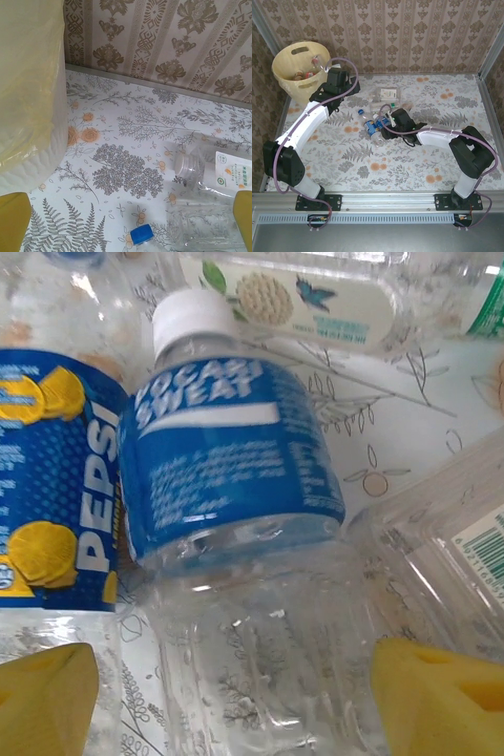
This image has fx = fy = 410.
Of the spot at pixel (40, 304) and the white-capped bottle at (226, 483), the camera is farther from the spot at pixel (40, 304).
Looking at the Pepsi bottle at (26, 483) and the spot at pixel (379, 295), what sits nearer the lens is the Pepsi bottle at (26, 483).
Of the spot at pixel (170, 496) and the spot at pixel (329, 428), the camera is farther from the spot at pixel (329, 428).
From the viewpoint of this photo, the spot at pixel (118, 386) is 13.8 cm away.
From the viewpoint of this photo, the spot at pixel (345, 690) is 13.9 cm away.
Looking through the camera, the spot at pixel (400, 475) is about 15.7 cm away.
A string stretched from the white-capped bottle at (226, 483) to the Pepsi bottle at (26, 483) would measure 5.8 cm.
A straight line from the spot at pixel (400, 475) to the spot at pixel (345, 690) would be 7.9 cm long.
